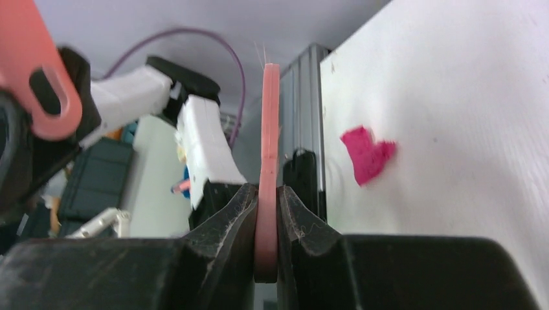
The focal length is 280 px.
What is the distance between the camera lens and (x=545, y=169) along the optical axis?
0.183m

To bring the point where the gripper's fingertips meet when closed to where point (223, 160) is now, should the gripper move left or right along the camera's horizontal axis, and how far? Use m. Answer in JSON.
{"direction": "left", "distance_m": 0.060}

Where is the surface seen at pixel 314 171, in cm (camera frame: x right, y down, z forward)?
(5.7, 2.3, 38.1)

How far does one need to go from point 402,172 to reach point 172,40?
42.2cm

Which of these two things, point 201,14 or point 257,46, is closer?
point 201,14

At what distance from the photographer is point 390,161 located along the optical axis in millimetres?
289

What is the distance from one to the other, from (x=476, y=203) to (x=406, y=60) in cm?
16.8

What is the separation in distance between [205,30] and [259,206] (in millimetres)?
425

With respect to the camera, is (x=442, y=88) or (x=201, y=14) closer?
(x=442, y=88)

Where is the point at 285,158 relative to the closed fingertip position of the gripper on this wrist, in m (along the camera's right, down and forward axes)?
(0.025, -0.012, 0.305)

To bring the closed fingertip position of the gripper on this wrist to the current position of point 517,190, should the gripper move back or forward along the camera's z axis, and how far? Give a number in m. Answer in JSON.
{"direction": "forward", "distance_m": 0.043}

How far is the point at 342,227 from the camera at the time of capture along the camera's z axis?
0.322m

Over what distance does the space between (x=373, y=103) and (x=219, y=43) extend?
0.974 ft

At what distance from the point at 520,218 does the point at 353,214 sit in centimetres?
15.1

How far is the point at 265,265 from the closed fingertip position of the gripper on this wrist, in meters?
0.048

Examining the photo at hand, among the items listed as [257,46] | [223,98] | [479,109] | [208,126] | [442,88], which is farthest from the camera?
[223,98]

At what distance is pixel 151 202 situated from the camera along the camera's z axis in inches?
65.03

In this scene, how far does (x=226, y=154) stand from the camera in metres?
0.377

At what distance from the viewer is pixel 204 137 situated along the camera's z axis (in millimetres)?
383

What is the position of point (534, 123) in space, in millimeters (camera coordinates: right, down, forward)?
(183, -22, 194)

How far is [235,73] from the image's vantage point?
21.81 inches

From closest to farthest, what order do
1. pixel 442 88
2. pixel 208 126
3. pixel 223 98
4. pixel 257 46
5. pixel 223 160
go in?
pixel 442 88 → pixel 223 160 → pixel 208 126 → pixel 257 46 → pixel 223 98

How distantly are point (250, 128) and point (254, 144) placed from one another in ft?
0.170

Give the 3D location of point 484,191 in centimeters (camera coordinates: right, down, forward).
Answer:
(16.0, 2.8, 21.0)

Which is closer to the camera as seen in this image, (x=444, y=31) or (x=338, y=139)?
(x=444, y=31)

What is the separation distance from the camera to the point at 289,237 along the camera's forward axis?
76 millimetres

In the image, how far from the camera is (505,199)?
197mm
